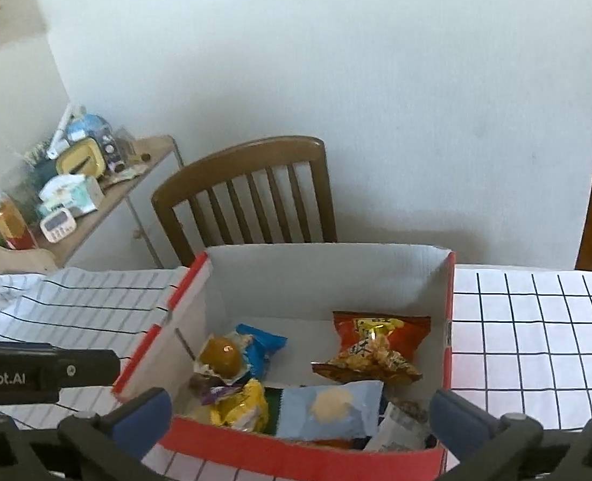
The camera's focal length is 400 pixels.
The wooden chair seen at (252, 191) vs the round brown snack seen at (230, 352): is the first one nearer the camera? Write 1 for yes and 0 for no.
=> 0
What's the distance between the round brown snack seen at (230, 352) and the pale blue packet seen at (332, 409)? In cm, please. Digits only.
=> 12.9
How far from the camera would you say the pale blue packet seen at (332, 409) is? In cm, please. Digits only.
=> 29.3
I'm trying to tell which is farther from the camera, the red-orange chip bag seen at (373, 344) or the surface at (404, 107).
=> surface at (404, 107)
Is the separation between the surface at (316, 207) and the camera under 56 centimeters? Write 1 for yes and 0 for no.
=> 0
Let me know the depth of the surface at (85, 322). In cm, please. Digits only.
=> 58.3
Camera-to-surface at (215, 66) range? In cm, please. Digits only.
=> 105.9
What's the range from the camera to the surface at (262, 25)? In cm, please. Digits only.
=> 96.5
